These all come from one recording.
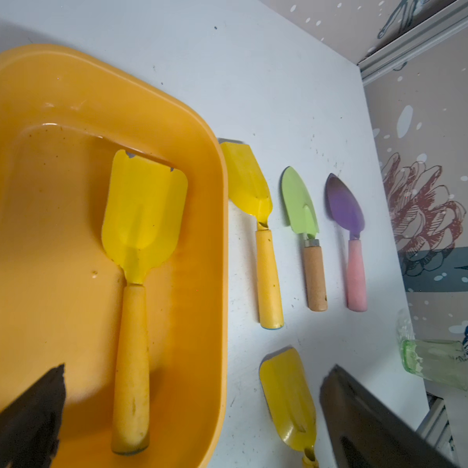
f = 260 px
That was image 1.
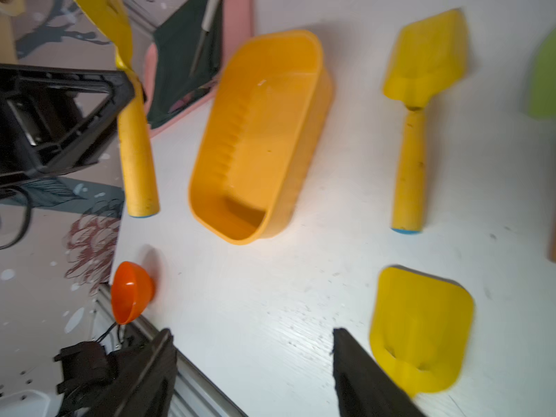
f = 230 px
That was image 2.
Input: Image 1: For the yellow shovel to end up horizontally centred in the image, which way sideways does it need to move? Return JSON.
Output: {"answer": "right"}
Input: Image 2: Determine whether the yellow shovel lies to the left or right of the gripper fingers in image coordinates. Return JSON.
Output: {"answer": "right"}
